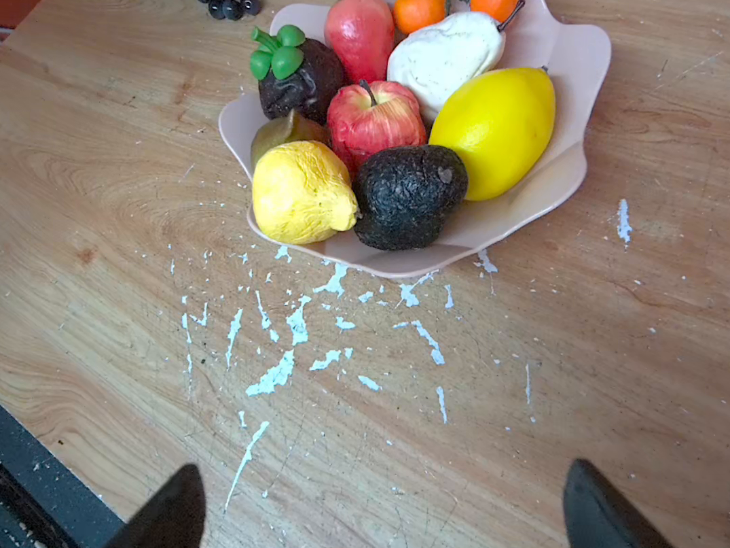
Say whether the spot at column 555, row 415 is located less than 0.53 metres from the camera that shot this. (yes/no) yes
Which sits closer to the camera, the spot at column 94, row 397 or the spot at column 428, row 434, in this frame? spot at column 428, row 434
Determine whether the fruit bowl located at column 585, row 62 is located at a distance greater than 0.2 metres from the camera. (yes/no) yes
The spot at column 637, row 274 is how far from the fruit bowl located at column 585, row 62 in m? 0.126
Depth estimate for the spot at column 323, row 408, please. (Unit: m) 0.300
